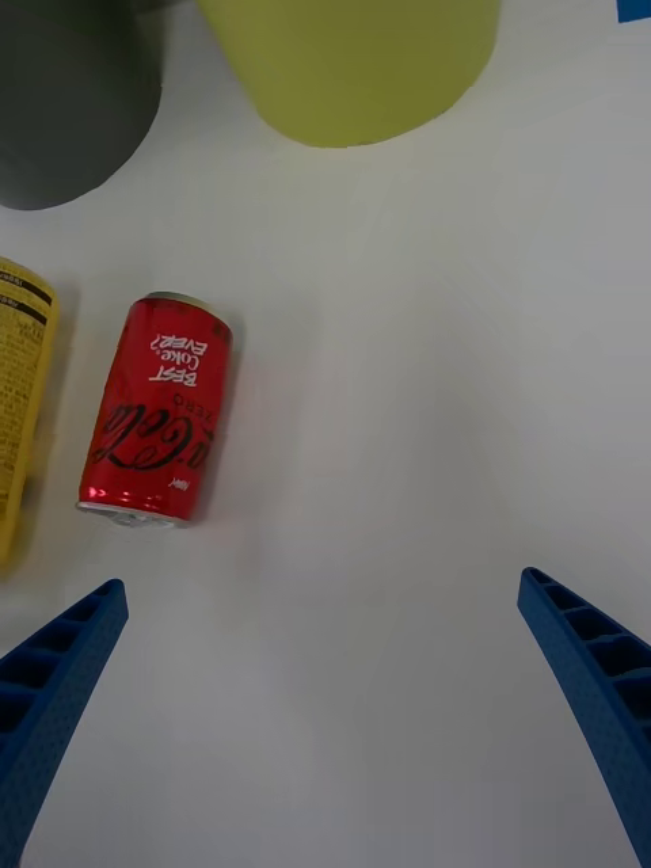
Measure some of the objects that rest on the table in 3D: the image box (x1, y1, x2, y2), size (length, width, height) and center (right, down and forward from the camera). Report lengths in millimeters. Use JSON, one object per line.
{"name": "red soda can", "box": [77, 293, 232, 526], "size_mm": [103, 42, 53], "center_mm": [-73, -8, 255]}

